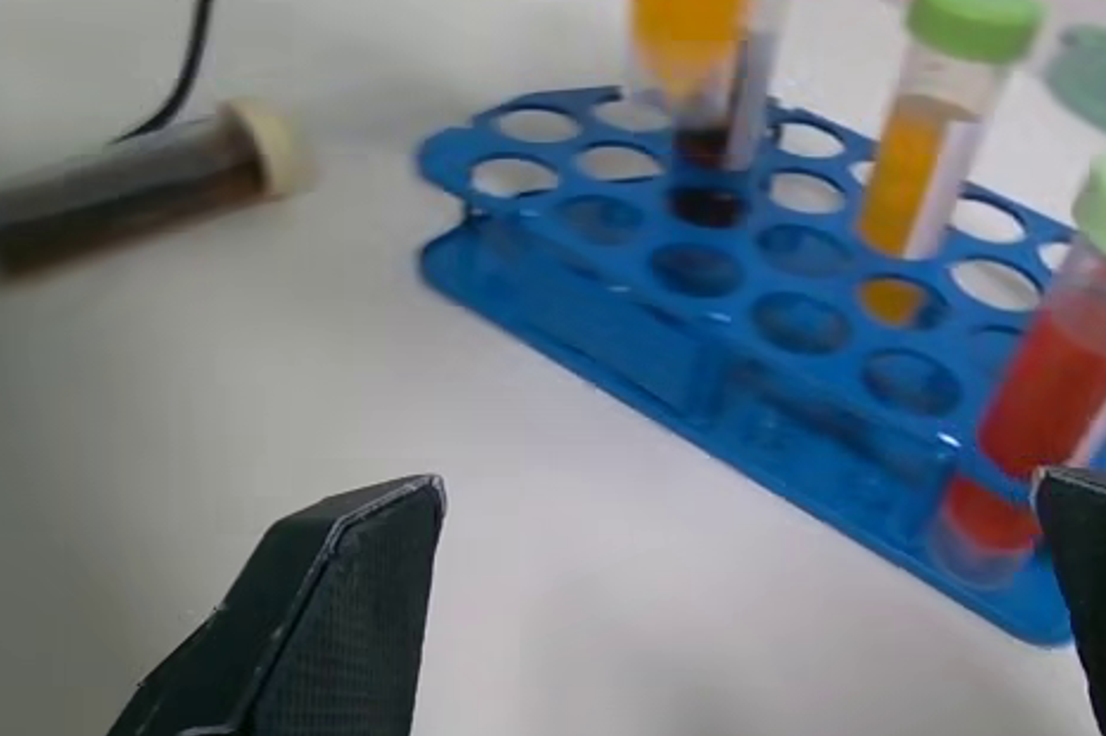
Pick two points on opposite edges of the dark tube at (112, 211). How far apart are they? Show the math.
Real size ≈ 2.7 cm
Edge pixels: (95, 156), (122, 242)
Apparent size = √((122 - 95)² + (242 - 156)²) = 90 px
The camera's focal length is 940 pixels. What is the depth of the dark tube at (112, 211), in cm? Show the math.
Distance = focal length · real size / apparent size = 940 · 2.7 / 90 = 28.2 cm
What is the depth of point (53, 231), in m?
0.284
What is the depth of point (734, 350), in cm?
25.2
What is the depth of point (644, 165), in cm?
31.8
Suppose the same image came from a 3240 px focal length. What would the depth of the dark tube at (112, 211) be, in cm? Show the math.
Distance = focal length · real size / apparent size = 3240 · 2.7 / 90 = 97.2 cm
